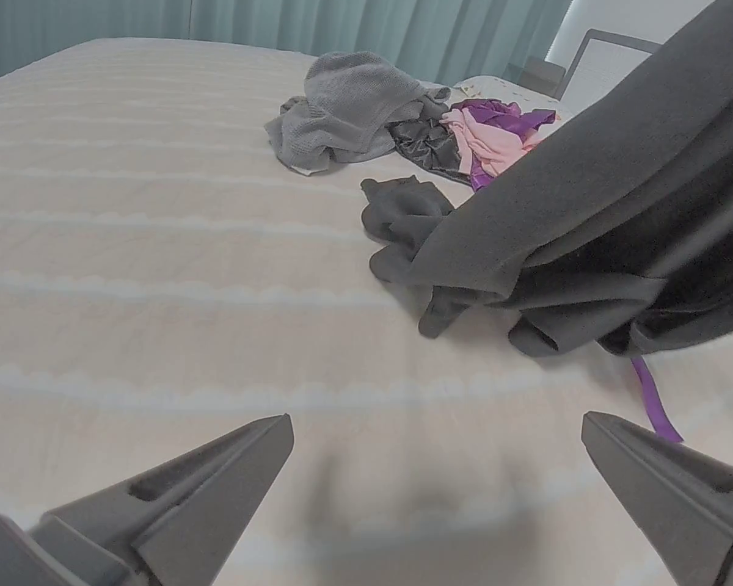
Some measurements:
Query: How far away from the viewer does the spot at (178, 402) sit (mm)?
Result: About 163mm.
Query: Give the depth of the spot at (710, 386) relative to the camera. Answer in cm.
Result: About 21.4cm.
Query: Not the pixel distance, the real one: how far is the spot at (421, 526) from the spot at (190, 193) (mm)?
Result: About 321mm.
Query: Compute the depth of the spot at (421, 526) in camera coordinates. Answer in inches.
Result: About 5.4in.
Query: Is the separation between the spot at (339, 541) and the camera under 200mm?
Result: Yes.
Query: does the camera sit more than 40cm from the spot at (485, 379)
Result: No.
